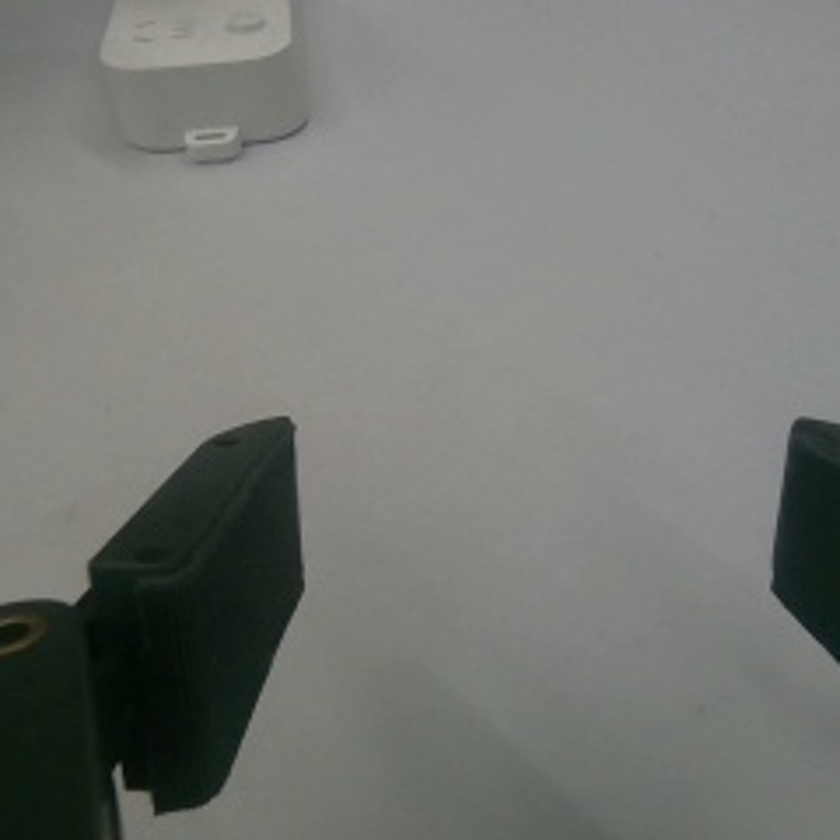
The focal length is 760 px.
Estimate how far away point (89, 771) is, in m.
0.048
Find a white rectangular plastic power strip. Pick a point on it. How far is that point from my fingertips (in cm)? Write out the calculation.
Where the fingertips would meet: at (514, 463), depth ≈ 11.2 cm
White rectangular plastic power strip: at (201, 68), depth ≈ 25.8 cm
Forward = object depth - fingertip depth = 25.8 - 11.2 = 14.6 cm
Right of the fingertips ≈ -9.5 cm
Down from the fingertips ≈ -12.6 cm
Distance = √(forward² + right² + down²) = √(14.6² + (-9.5)² + (-12.6)²) = 21.5 cm
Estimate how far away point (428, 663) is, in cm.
15.4
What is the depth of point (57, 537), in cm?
17.2
